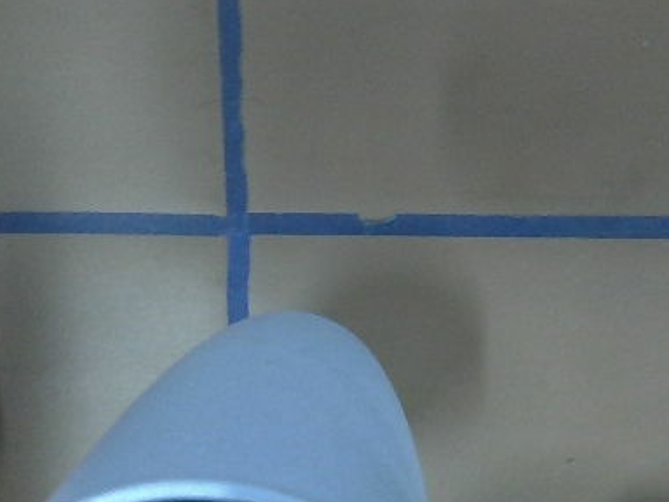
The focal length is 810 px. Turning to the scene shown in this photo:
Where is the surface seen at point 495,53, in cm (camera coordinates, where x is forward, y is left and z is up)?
(33.9, -6.7, 8.1)

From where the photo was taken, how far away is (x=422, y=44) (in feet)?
1.123

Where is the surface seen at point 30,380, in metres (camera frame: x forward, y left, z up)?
(0.388, 0.144, -0.062)

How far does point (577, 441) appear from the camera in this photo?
1.184 ft

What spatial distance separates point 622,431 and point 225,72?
0.776ft

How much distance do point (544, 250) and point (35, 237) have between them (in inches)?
9.00

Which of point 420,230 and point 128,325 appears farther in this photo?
point 128,325

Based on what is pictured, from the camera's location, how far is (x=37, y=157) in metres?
0.371

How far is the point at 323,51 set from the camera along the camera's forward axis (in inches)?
13.70

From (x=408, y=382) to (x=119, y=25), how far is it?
0.654 feet

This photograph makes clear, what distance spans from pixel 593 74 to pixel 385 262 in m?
0.116

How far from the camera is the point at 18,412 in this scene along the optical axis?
1.286ft

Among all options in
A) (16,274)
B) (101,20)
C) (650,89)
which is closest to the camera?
(650,89)

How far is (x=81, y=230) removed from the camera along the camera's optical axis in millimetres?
374

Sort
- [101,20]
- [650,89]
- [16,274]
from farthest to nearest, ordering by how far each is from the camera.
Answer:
[16,274] → [101,20] → [650,89]

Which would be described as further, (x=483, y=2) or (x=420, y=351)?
(x=420, y=351)

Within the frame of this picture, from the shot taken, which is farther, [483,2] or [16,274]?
[16,274]

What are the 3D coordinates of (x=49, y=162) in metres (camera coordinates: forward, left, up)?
(0.370, 0.126, 0.039)

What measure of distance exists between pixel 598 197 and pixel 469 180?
2.17 inches

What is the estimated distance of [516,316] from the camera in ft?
1.166

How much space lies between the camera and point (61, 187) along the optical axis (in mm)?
372

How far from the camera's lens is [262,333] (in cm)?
22.1

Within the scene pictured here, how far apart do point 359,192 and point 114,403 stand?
15.4cm
